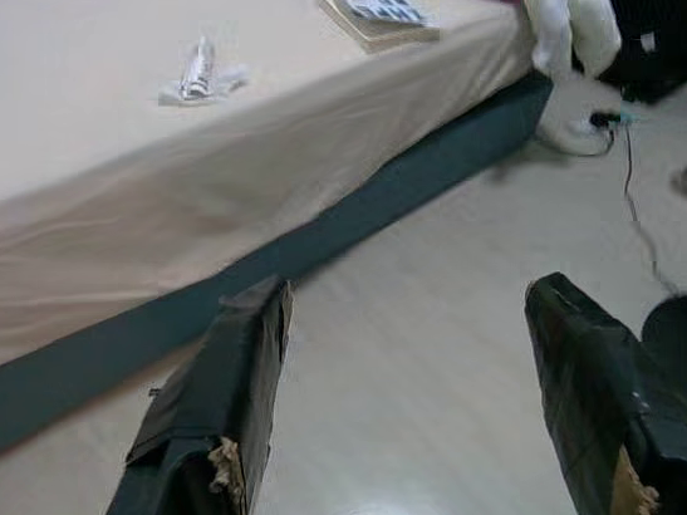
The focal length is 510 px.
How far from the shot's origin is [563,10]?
89.3 cm

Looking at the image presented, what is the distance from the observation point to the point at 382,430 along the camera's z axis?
0.867m

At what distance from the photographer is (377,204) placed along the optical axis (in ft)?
3.431

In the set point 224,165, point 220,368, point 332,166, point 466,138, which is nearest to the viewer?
point 220,368

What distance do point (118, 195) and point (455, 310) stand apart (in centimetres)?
65.1

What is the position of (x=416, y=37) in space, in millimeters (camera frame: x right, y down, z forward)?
(121, -367, 828)

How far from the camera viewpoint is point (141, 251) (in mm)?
714

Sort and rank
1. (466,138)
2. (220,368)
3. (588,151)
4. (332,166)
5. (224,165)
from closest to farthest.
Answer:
1. (220,368)
2. (224,165)
3. (332,166)
4. (466,138)
5. (588,151)

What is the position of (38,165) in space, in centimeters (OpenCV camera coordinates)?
(-36.0, -10.9, 60.6)

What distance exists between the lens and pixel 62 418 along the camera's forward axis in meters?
0.879

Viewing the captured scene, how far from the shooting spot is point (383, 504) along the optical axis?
798 mm

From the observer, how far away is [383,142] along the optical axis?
892 millimetres

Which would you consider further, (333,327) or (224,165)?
(333,327)

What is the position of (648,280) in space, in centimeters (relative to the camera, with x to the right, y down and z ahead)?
(65.5, 5.0, 107.2)

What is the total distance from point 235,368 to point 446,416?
871 mm

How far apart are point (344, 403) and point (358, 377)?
0.176 ft

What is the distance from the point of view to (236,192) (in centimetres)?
75.9

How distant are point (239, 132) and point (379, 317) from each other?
0.466 meters

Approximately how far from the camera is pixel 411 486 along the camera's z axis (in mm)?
813

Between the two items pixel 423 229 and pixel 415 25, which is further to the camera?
pixel 423 229

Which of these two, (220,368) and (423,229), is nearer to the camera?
(220,368)

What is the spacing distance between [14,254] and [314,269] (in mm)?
569

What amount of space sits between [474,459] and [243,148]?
61.2 centimetres
